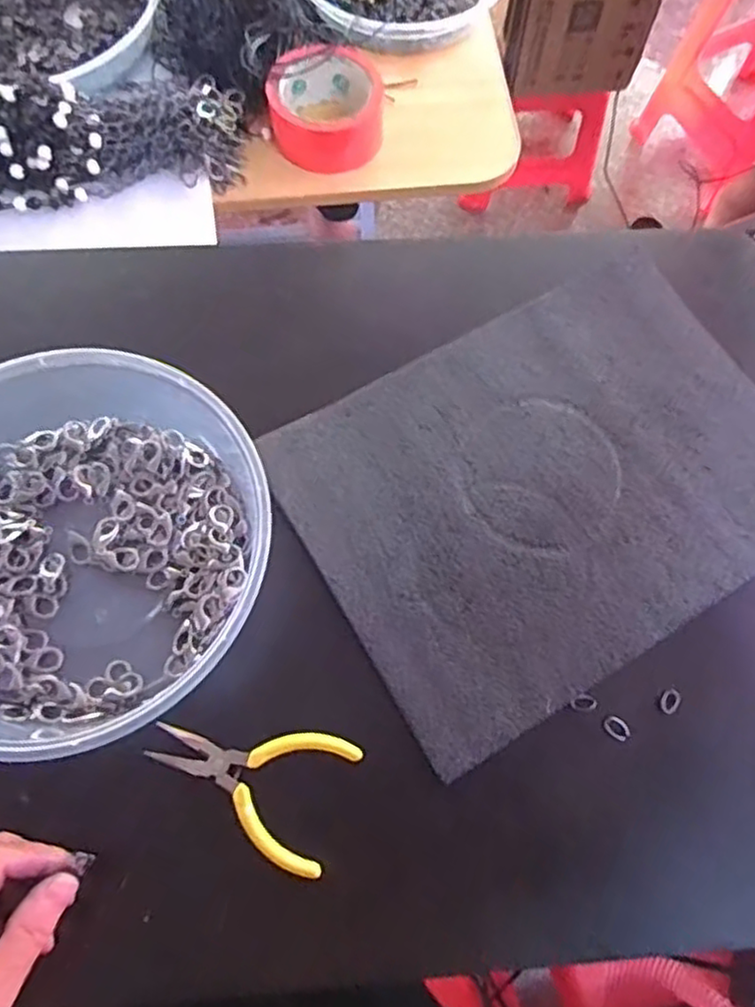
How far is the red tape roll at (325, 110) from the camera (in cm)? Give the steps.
Opposite edges: (324, 44), (324, 174)
True size parallel to the image plane: about 11.4 cm
Size in the image = 174 - 44 = 130 px
Focal length: about 680 px
Distance from the camera = focal length * true size / size in the image = 680 * 11.4 / 130 = 59.6 cm
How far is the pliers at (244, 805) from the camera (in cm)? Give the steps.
Opposite edges: (157, 723), (320, 877)
True size parallel to the image plane: about 13.1 cm
Size in the image = sqrt((320 - 157)^2 + (877 - 723)^2) = 224 px
Distance from the camera = focal length * true size / size in the image = 680 * 13.1 / 224 = 39.8 cm
